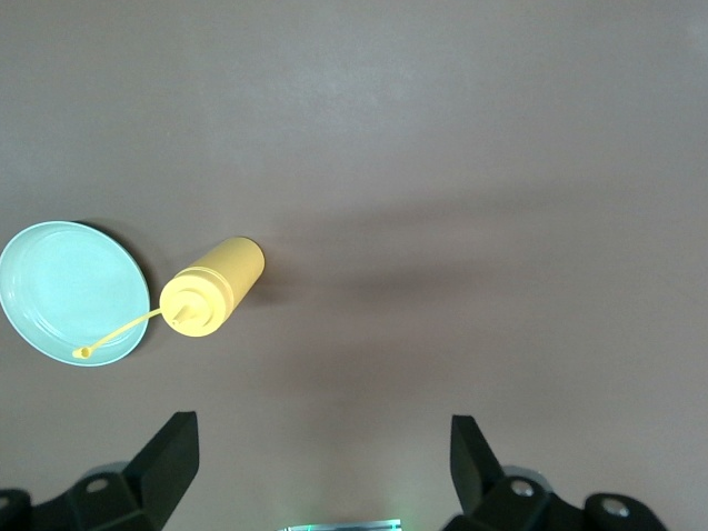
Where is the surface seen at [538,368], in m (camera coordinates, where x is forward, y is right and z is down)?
(0.574, 0.248, 0.138)

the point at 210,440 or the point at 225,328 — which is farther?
the point at 210,440

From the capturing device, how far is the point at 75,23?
48.6 cm

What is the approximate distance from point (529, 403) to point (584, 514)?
544mm

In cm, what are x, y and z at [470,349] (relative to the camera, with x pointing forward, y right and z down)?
(57.1, 15.5, 11.2)

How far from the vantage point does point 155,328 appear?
588mm

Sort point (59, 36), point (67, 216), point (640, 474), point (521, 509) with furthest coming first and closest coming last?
1. point (640, 474)
2. point (67, 216)
3. point (59, 36)
4. point (521, 509)

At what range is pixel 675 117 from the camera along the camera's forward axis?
0.479 metres

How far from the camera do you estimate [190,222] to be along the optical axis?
543 mm

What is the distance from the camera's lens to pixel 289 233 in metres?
0.540

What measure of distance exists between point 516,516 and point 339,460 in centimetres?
59.0

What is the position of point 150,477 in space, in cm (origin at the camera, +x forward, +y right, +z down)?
(11.5, -5.5, 5.7)

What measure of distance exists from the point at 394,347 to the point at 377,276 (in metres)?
0.102

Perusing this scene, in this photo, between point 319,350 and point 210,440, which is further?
point 210,440

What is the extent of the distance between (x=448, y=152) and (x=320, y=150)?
15.0 cm

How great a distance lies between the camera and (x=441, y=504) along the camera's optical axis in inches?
25.46

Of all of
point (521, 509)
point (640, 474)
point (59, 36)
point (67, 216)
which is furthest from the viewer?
point (640, 474)

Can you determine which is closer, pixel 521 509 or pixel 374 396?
pixel 521 509

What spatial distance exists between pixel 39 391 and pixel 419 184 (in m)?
0.619

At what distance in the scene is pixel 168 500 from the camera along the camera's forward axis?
0.126 m

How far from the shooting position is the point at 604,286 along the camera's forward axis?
538mm

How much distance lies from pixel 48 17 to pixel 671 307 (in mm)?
823

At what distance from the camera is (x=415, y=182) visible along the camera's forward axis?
0.514 m
